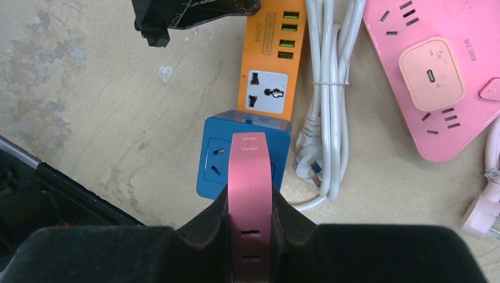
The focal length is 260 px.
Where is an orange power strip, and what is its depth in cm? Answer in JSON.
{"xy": [276, 25], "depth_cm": 20.7}
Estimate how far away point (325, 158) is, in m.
0.209
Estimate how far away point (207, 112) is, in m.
0.266
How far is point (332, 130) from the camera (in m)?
0.210
